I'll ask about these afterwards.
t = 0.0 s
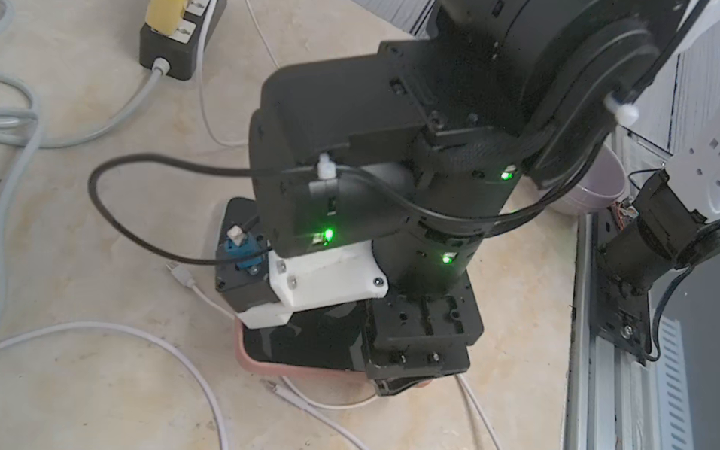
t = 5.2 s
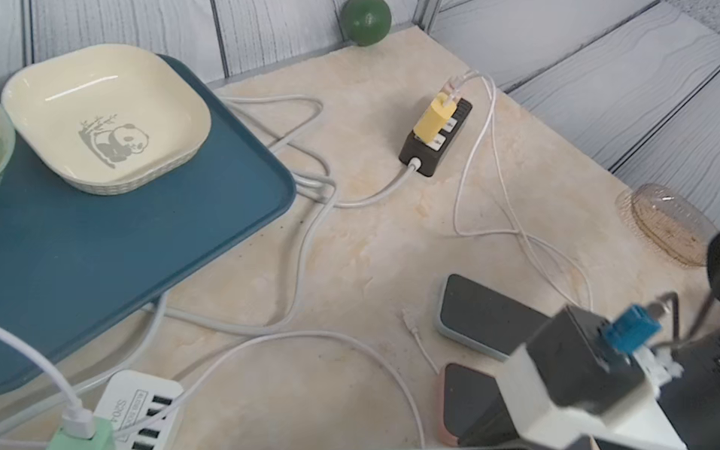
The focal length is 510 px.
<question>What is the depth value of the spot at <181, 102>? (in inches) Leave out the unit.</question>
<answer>18.9</answer>
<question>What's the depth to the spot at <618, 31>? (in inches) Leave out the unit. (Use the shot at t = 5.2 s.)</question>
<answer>29.5</answer>
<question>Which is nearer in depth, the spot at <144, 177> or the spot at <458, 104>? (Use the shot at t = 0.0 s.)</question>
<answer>spot at <458, 104></answer>
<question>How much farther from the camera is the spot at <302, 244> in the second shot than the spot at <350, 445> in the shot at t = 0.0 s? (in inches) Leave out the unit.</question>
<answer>4.7</answer>
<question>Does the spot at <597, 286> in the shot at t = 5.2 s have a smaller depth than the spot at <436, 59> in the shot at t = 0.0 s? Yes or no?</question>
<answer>No.</answer>
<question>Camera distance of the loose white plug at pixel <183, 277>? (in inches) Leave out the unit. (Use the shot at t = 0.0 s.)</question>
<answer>14.8</answer>
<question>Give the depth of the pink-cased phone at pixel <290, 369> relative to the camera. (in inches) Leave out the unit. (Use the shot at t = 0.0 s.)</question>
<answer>13.0</answer>
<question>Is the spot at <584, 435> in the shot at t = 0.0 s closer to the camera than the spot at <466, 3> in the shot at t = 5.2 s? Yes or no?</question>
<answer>Yes.</answer>
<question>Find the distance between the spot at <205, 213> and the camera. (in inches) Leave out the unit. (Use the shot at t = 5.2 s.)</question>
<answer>17.8</answer>
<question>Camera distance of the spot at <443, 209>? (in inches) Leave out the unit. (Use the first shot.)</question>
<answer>8.6</answer>
